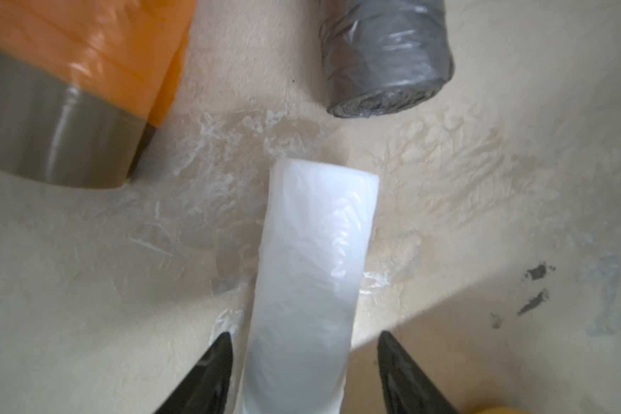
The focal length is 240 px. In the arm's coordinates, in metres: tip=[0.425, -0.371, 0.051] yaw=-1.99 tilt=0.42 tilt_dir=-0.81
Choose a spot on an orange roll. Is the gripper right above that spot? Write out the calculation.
Orange roll: pixel (88, 55)
Going straight down, the gripper lands at: (306, 340)
Offset right in the image ~ -0.064 m
Offset up in the image ~ 0.093 m
Image right, in the arm's axes = (cos(yaw), sin(yaw)) = (cos(-1.99), sin(-1.99)) = (-0.407, -0.913)
Image up, in the arm's axes = (-sin(yaw), cos(yaw)) = (0.913, -0.407)
Move = offset right * image right + offset up * image up = -0.064 * (-0.407, -0.913) + 0.093 * (0.913, -0.407) = (0.111, 0.021) m
Target = tip + move = (0.425, -0.371) + (0.111, 0.021) = (0.536, -0.350) m
Distance to move = sqrt(0.111**2 + 0.021**2) = 0.113 m
Lined up (within 0.02 m)? 0.113 >= 0.02, so no
